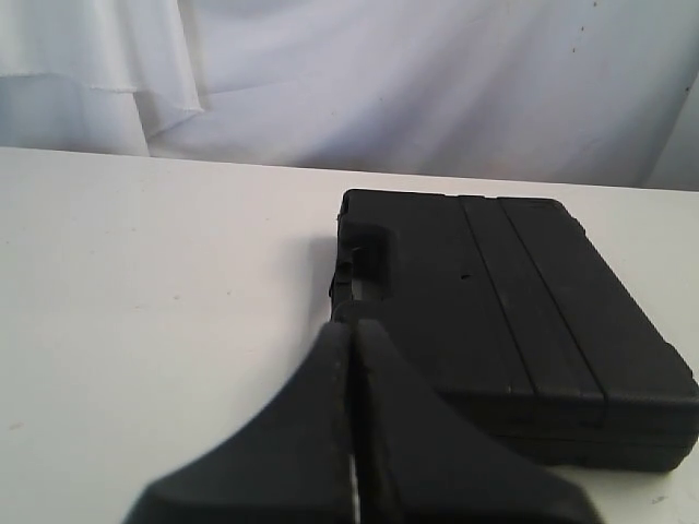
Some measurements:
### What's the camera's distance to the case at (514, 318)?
14.1 in

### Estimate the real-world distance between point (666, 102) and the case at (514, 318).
25.9 in

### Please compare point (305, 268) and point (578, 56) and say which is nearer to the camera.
point (305, 268)

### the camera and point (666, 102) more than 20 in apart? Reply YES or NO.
YES

